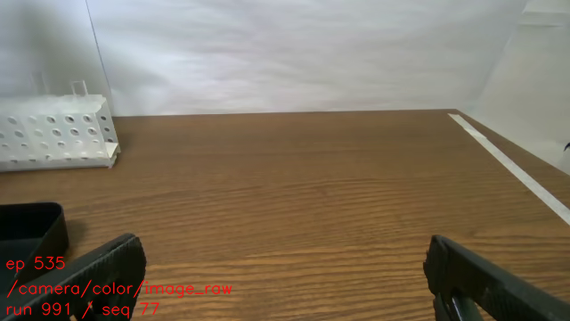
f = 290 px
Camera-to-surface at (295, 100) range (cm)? approximately 63.0 cm
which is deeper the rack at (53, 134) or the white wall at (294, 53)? the white wall
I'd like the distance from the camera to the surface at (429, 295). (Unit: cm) approximately 28.1 cm
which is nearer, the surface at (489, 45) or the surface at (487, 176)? the surface at (487, 176)
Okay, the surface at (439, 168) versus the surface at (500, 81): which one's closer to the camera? the surface at (439, 168)
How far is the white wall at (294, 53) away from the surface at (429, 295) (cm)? approximately 47.0 cm
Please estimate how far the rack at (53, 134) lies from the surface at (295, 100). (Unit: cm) approximately 42.3 cm
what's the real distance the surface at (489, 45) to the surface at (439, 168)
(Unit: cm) approximately 36.8 cm
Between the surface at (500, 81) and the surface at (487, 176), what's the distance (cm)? approximately 34.4 cm
